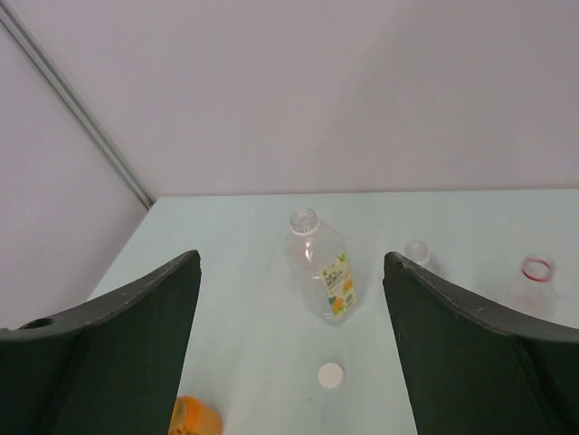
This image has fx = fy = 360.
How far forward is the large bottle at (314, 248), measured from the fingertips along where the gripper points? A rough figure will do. ~19 cm
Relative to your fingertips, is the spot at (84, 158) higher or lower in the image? higher
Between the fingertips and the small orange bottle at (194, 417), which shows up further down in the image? the small orange bottle at (194, 417)
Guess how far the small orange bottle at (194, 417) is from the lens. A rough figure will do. ~48 cm
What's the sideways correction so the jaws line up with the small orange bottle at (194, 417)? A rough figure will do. left by 13 cm
